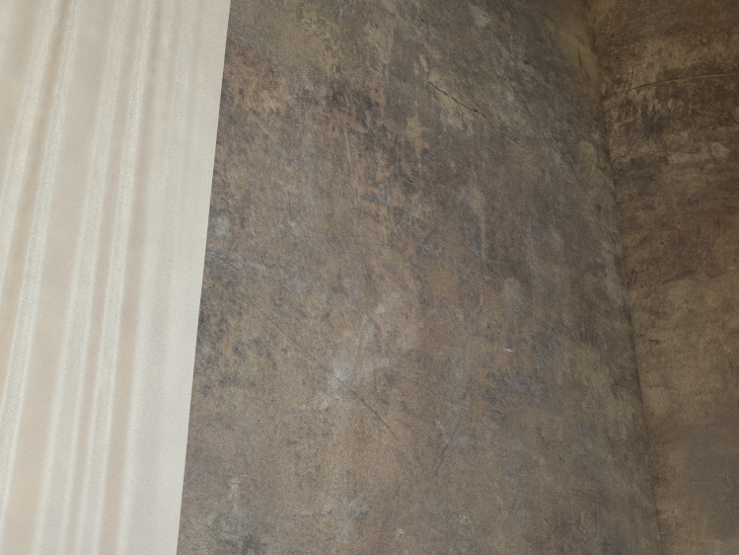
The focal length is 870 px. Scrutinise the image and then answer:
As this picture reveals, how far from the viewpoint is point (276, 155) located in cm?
550

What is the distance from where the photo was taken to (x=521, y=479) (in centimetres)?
560

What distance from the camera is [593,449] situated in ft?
20.5

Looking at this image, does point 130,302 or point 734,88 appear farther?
point 734,88

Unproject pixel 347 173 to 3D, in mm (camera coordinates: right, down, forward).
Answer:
(-144, -662, 5852)

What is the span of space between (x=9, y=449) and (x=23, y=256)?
89 centimetres

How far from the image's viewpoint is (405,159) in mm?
6307

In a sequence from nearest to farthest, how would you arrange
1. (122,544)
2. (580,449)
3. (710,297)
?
(122,544) < (580,449) < (710,297)

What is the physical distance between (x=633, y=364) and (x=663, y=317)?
0.48 m

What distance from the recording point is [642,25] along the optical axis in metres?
8.94

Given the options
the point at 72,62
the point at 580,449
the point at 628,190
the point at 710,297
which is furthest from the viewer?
the point at 628,190

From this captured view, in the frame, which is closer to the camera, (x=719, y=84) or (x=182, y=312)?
(x=182, y=312)

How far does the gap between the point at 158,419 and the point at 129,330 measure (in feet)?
1.46

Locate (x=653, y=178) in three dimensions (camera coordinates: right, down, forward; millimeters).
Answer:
(2491, -844, 7968)

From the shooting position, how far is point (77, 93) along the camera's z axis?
4.58m

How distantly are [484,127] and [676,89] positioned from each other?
7.67ft

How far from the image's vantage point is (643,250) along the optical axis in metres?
7.62

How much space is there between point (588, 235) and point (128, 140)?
13.8ft

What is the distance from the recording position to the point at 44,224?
4110mm

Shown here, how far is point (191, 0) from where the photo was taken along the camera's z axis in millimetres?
5414

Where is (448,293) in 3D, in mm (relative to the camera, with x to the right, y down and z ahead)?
(533, 115, 5963)

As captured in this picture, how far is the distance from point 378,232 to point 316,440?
1644 millimetres

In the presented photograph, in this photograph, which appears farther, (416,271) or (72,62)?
(416,271)
